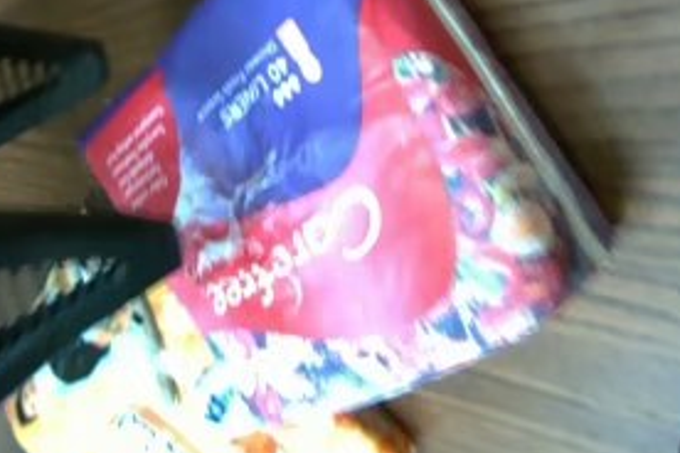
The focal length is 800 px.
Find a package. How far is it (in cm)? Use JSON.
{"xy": [323, 134], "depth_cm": 20.0}
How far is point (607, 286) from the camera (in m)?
0.226
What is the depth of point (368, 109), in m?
0.190
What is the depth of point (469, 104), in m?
0.184
